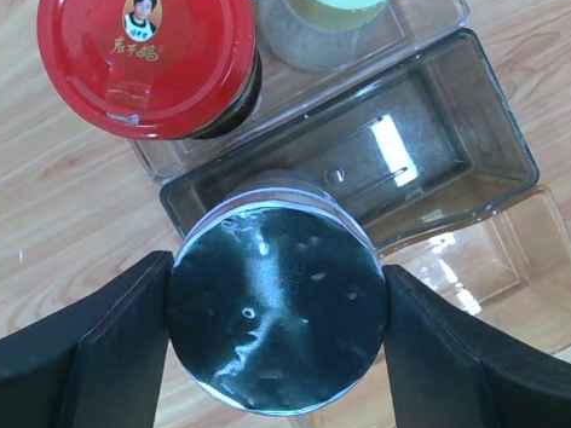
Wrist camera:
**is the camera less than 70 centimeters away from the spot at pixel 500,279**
yes

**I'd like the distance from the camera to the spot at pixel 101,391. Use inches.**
roughly 3.5 inches

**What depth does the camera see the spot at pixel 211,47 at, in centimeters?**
roughly 15.5 centimeters

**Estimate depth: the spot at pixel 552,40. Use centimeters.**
roughly 29.7 centimeters

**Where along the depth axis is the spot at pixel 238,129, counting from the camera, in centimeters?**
roughly 29.2 centimeters

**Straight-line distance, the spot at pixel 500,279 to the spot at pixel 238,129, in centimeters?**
roughly 18.0 centimeters

